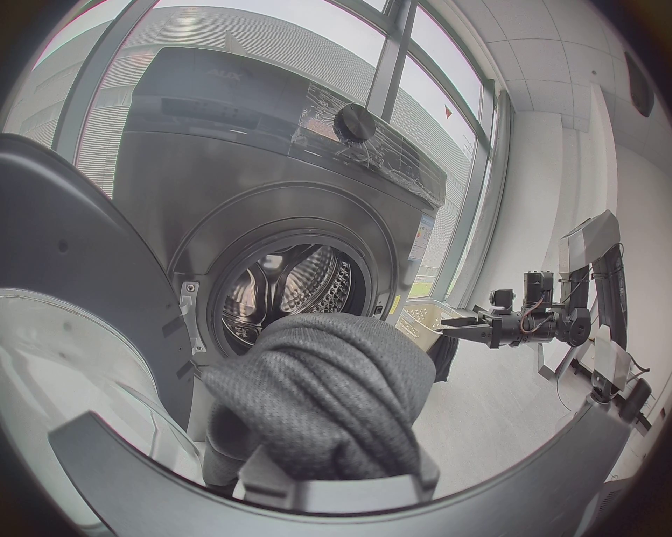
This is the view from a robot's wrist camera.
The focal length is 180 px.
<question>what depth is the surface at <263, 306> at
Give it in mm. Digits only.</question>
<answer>592</answer>
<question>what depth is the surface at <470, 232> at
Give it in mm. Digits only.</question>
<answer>1687</answer>
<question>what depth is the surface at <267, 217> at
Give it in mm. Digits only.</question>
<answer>230</answer>
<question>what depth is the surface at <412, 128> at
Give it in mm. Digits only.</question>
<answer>970</answer>
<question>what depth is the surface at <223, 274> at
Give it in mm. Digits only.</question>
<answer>224</answer>
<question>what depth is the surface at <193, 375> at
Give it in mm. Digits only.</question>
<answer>196</answer>
